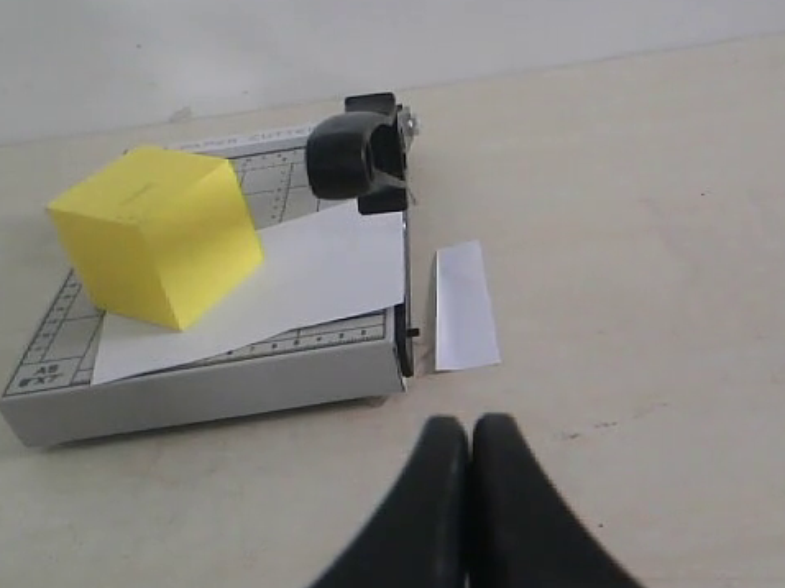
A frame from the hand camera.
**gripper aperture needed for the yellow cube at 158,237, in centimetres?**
Something like 8.6 cm.

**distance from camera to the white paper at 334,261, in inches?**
Somewhere near 16.2 in.

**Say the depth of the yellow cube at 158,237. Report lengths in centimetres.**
36.0 cm or so.

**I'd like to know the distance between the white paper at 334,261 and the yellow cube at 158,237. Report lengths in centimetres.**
About 8.7 cm, straight-line.

